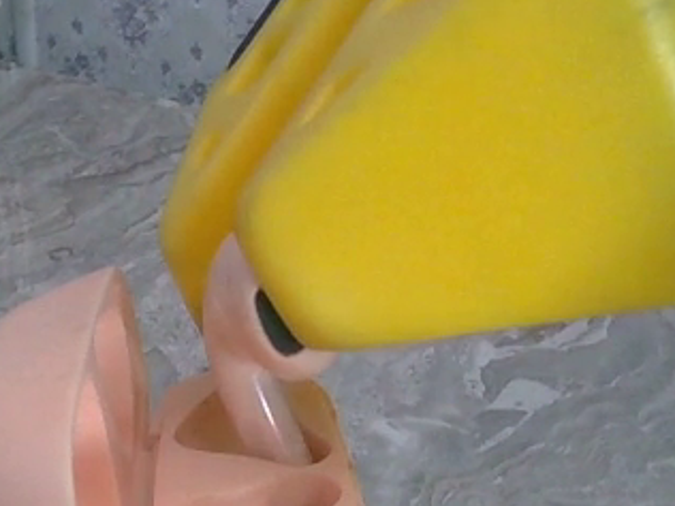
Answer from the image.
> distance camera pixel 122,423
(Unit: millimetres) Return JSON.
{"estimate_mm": 81}
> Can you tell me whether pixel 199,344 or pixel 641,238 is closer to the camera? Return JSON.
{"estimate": "pixel 641,238"}
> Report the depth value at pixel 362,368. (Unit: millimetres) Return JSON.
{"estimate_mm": 370}
